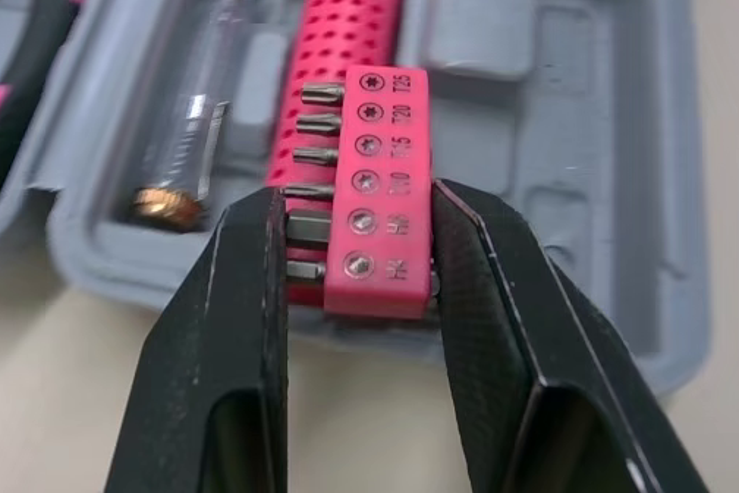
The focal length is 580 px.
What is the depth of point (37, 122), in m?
0.123
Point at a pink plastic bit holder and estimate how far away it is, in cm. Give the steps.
Position in the image: (362, 166)
Edges: (334, 190), (429, 194)
Size in pixels = √((429 - 334)² + (194 - 190)²) = 95 px
Physical size ≈ 1.6 cm
Depth = focal length · physical size / size in pixels = 580 · 1.6 / 95 = 9.8 cm
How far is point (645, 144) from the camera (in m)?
0.114
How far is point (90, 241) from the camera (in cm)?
11.0
